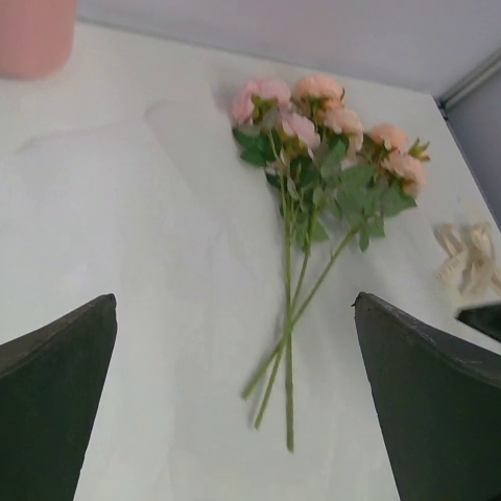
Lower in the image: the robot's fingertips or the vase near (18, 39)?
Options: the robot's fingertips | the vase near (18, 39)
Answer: the robot's fingertips
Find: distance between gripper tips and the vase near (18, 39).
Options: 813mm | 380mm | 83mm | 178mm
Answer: 380mm
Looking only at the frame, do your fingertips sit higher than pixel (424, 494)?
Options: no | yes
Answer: yes
